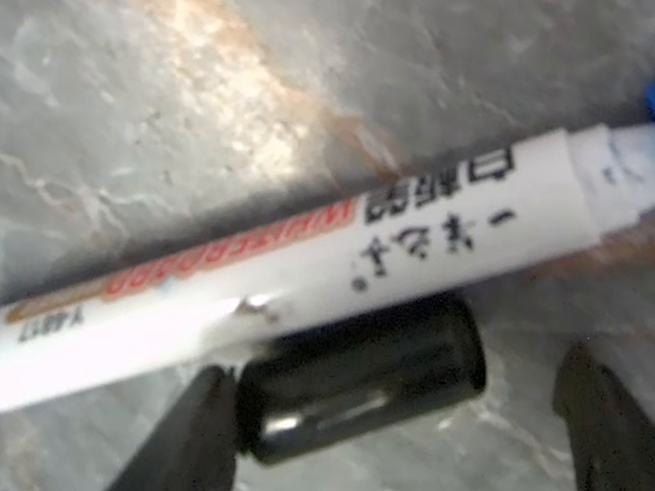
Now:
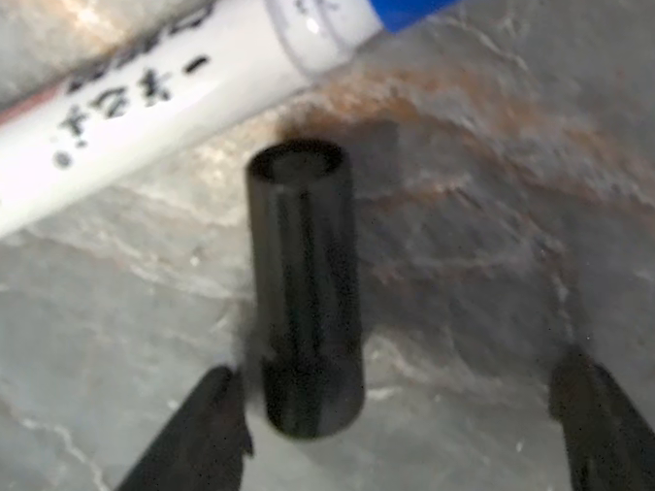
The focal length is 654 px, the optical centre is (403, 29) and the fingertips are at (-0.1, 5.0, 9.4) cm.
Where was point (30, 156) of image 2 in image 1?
[330, 278]
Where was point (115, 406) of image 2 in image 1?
[327, 484]
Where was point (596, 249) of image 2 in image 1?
out of view
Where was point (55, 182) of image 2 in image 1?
[347, 303]
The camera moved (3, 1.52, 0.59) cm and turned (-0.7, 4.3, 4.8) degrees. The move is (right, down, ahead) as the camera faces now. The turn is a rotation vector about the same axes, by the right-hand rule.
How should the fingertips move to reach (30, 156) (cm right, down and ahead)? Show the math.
Same point in image 1: (330, 278)
Lens distortion: small
Without the rotation = (330, 278) rotated by (0.7, -4.3, -4.8) degrees = (301, 279)
Parallax in x = 301 - 30 = 271 px
Pixels from centre = 301 - 403 = -102 px
Depth = (focal length * move right - pixels from centre * move ahead) / parallax = (654 * 3 - (-102) * 0.59) / 271 = (1962 - (-60.18)) / 271 = 2022.18 / 271 = 7.5 cm
Right of the camera = (x - centre x) * depth / focal length = (30 - 403) * 7.5 / 654 = -4.3 cm
Down from the camera = (y - centre y) * depth / focal length = (156 - 29) * 7.5 / 654 = 1.5 cm
Offset = (right, down, depth) - fingertips = (-4.3, 1.5, 7.5) - (-0.1, 5.0, 9.4) = (-4.2, -3.5, -1.9) cm
Is that point where the fingertips would close? no
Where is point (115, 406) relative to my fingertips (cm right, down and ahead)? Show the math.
Same point in image 1: (327, 484)
Lens distortion: small
Without the rotation = (327, 484) rotated by (0.7, -4.3, -4.8) degrees = (316, 483)
Parallax in x = 316 - 115 = 201 px
Pixels from centre = 316 - 403 = -87 px
Depth = (focal length * move right - pixels from centre * move ahead) / parallax = (654 * 3 - (-87) * 0.59) / 201 = (1962 - (-51.33)) / 201 = 2013.33 / 201 = 10.0 cm
Right of the camera ≈ -4.4 cm
Down from the camera ≈ 5.4 cm
Offset = (right, down, depth) - fingertips = (-4.4, 5.4, 10.0) - (-0.1, 5.0, 9.4) = (-4.3, 0.4, 0.6) cm
Is that point where the fingertips would close? maybe
